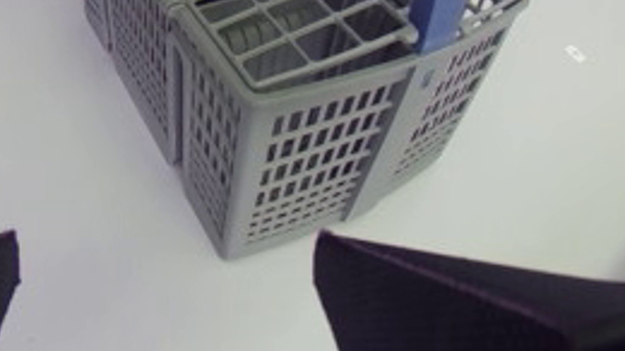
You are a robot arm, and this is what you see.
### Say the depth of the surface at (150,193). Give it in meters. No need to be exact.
0.27 meters

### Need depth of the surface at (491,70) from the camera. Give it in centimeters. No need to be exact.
38 centimeters

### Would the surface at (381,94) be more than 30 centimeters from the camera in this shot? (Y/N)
N

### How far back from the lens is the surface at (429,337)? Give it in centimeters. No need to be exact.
8 centimeters

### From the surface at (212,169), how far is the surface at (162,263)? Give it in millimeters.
59 millimeters

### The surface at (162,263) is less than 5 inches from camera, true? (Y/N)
N

